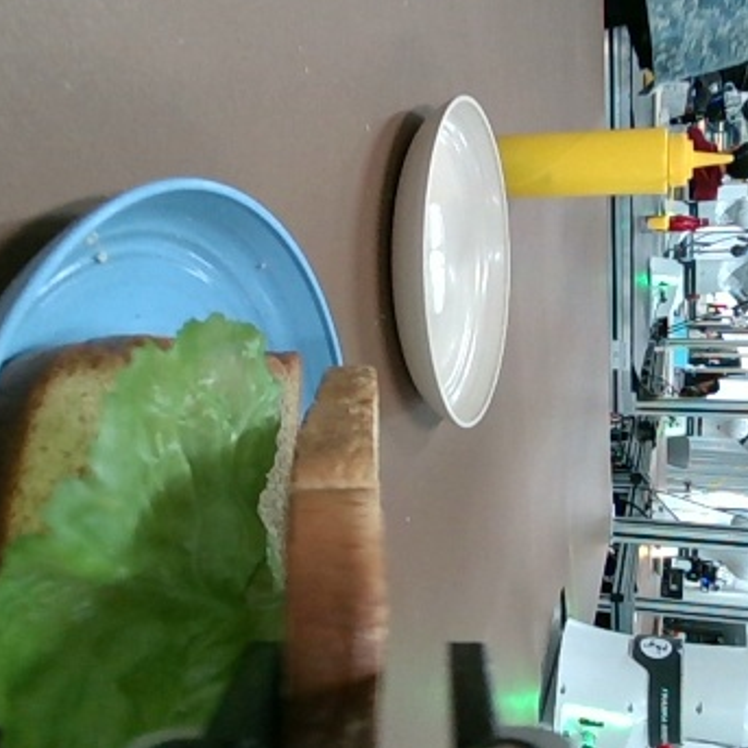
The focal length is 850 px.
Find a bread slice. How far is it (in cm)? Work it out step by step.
Pixel: (336, 587)
Endpoints: (287, 624), (383, 625)
Size in pixels = √((383 − 287)² + (625 − 624)²) = 96 px
Physical size ≈ 1.5 cm
Distance = focal length × physical size ÷ size in pixels = 850 × 1.5 ÷ 96 = 13.3 cm
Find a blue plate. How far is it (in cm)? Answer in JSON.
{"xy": [186, 249], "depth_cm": 26.8}
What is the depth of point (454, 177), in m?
0.54
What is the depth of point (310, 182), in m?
0.37
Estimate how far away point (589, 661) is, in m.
1.00
